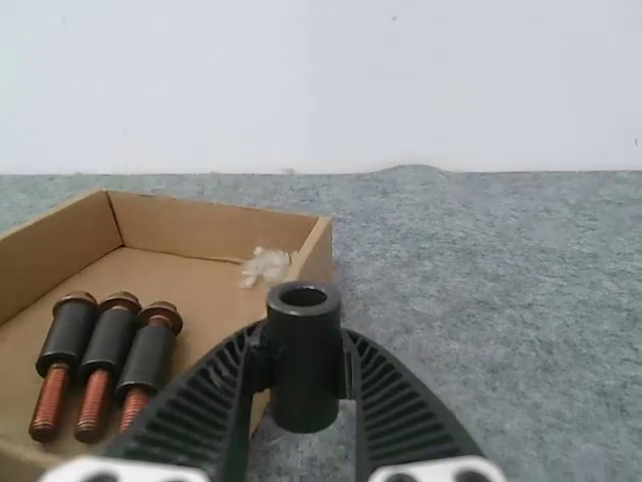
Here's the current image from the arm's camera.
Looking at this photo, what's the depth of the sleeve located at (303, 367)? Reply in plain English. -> Looks like 110 millimetres.
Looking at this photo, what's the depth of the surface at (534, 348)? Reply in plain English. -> Looks like 215 millimetres.
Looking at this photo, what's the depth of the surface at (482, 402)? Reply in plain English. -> Looks like 188 millimetres.
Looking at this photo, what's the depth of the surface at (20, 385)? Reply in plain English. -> Looks like 193 millimetres.
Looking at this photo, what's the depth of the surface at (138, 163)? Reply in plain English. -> Looks like 420 millimetres.
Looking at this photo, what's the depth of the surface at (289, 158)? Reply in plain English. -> Looks like 422 millimetres.
